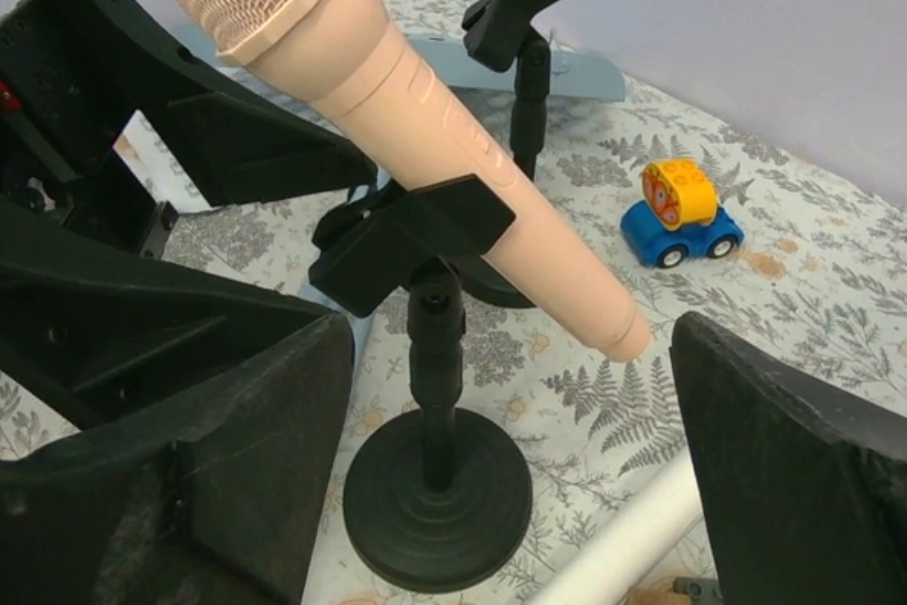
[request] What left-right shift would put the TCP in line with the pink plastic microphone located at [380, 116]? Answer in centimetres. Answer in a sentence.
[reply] The side-to-side move that centers the gripper on the pink plastic microphone located at [380, 116] is 3.9 cm to the left.
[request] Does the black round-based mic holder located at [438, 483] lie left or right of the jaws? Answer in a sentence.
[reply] To bring the tool in line with the black round-based mic holder located at [438, 483], nudge it left.
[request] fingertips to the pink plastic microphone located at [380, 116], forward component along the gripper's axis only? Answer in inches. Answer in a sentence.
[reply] The approach-axis offset between the TCP and the pink plastic microphone located at [380, 116] is 2.9 in.
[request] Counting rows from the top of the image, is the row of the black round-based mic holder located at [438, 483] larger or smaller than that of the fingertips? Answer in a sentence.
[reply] The row number is larger for the black round-based mic holder located at [438, 483].
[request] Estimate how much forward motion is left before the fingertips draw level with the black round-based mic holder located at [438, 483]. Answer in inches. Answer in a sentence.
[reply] Looking down the gripper's axis, the fingertips are behind the black round-based mic holder located at [438, 483] by 2.0 in.
